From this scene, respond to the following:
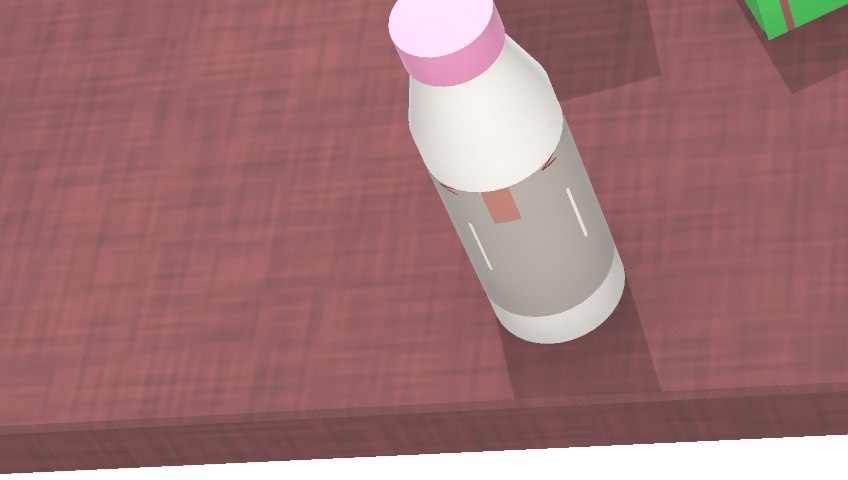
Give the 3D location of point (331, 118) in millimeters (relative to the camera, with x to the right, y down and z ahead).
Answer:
(-31, -41, 937)

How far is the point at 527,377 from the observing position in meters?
0.851

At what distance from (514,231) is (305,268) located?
4.45 inches

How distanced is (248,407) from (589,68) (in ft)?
0.527

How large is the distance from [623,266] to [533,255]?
5.5 cm

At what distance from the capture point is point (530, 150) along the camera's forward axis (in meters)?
0.788

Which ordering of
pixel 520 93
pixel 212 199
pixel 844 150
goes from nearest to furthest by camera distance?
pixel 520 93 → pixel 844 150 → pixel 212 199

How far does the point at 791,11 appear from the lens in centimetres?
89.5

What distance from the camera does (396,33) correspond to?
2.516ft

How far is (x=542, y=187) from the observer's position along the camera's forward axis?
800 mm

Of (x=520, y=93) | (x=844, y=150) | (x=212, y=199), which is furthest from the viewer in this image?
(x=212, y=199)

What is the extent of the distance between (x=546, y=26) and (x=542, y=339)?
0.423 feet

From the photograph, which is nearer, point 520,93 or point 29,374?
point 520,93

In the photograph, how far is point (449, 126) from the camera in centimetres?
77.9

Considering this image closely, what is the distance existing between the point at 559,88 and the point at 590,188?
0.094m

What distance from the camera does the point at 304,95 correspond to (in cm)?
94.7

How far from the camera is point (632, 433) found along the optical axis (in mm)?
852

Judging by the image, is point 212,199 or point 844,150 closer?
point 844,150

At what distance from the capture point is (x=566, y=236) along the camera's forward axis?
2.690 ft

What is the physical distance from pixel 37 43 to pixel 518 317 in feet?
0.801

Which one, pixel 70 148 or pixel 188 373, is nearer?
pixel 188 373

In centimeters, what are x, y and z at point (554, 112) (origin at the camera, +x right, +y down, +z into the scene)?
(3.7, -3.6, 79.4)

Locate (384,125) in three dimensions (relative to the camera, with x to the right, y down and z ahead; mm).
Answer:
(-13, -38, 928)
